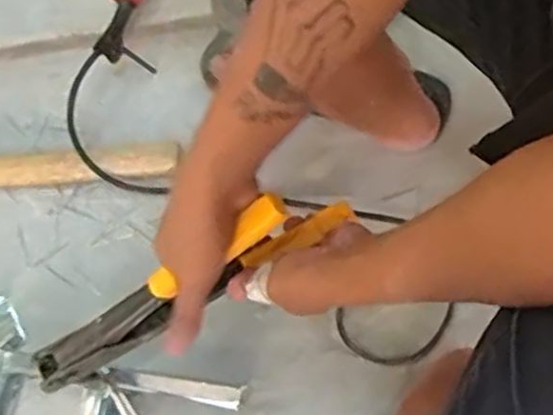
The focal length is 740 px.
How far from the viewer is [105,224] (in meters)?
0.750

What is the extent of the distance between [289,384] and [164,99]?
1.077 feet

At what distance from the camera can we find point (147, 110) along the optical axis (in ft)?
2.636

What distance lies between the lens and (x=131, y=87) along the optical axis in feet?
2.647

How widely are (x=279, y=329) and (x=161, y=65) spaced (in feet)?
1.016

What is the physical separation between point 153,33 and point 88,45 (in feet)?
0.225

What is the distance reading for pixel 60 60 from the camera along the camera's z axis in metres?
0.810

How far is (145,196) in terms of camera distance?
0.755m

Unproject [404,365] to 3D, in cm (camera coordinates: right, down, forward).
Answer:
(12.0, 14.8, 68.3)

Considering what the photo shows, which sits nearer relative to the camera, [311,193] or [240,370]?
[240,370]

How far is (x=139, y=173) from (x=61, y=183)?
0.078 meters

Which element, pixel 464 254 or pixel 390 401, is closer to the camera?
pixel 464 254

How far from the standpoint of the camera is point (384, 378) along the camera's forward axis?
2.246 ft

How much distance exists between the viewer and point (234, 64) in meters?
0.448

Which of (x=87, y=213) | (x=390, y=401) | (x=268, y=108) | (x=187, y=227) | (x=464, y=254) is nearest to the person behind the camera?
(x=464, y=254)

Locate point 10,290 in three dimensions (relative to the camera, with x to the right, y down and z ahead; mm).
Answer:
(-257, 82, 746)

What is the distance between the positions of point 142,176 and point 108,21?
0.173m

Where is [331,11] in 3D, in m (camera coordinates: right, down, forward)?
(0.031, -0.108, 0.411)

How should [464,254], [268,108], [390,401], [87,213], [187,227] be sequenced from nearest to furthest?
[464,254] → [268,108] → [187,227] → [390,401] → [87,213]

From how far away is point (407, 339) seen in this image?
69.0 centimetres

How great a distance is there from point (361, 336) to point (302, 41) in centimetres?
35.8

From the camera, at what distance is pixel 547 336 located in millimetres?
316
